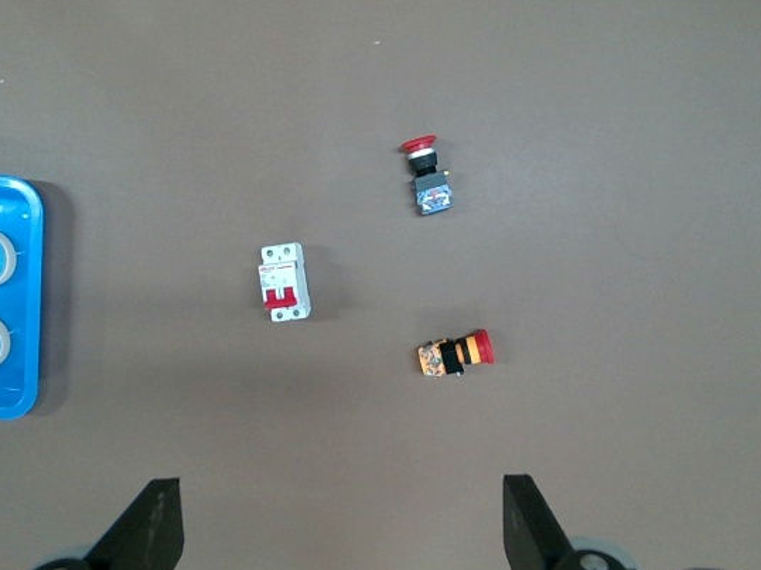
- As seen by the hand camera, should the hand move up or down to line up on the white breaker at (x=282, y=270)?
- Up.
- Project the fingertip-to-white breaker at (x=282, y=270) vector onto the approach axis: how long is it?
- About 14.9 inches.
- Relative to the hand, does the white breaker at (x=282, y=270) fall on the left or right?
- Left.
